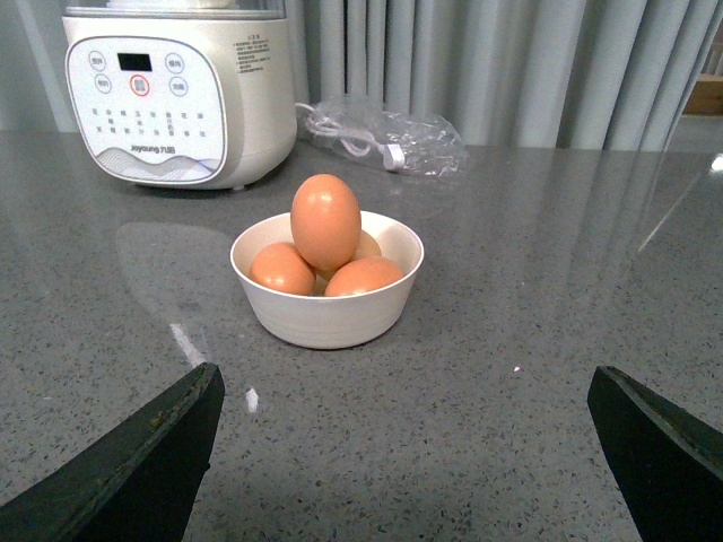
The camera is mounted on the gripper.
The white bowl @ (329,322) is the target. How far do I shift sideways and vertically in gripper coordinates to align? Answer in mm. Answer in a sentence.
Aligning the claw with the white bowl @ (329,322) in the tool frame takes 26mm to the left and 74mm down.
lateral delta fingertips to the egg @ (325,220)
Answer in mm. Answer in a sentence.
Measured sideways from the fingers, the position of the egg @ (325,220) is 29mm to the left.
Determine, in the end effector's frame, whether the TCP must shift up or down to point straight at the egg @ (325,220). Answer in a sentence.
In the tool frame, the vertical direction toward the egg @ (325,220) is down.
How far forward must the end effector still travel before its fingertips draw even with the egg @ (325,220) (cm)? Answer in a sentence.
Depth-wise, along the approach, the egg @ (325,220) lies in front of the fingers by 16.4cm.
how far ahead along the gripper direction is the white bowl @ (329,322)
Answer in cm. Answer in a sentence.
Depth-wise, along the approach, the white bowl @ (329,322) lies in front of the fingers by 12.4cm.
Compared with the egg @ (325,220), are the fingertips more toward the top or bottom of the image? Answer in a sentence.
The fingertips are closer to the bottom edge than the egg @ (325,220).
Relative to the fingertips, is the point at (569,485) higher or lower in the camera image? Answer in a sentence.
In the camera image, the point at (569,485) appears lower than the fingertips.
